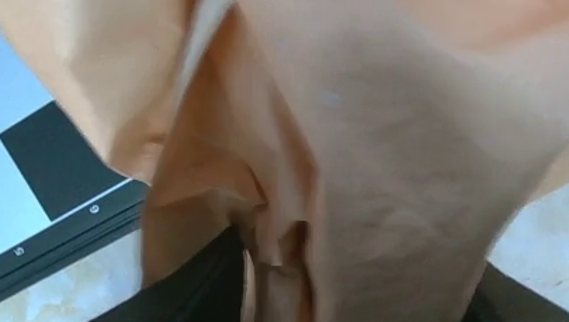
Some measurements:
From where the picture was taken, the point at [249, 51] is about 4.1 inches away.
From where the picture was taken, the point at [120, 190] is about 8.3 inches away.
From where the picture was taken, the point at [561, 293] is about 8.0 inches away.
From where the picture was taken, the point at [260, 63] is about 4.1 inches away.
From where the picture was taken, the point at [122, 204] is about 8.4 inches away.
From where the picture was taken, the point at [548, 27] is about 3.5 inches away.
